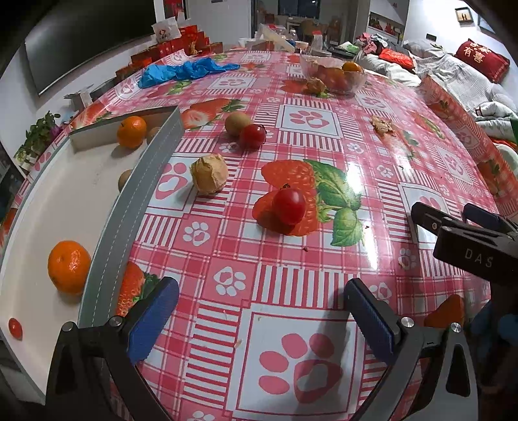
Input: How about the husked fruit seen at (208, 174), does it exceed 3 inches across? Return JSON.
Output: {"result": false}
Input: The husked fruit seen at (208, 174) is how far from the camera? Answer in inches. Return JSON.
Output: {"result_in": 5.2}
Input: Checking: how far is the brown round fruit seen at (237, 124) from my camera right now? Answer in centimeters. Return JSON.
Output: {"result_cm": 17.4}
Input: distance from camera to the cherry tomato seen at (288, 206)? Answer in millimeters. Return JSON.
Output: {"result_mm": 124}
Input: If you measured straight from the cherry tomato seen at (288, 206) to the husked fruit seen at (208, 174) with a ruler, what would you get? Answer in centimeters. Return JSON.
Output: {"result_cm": 5.9}
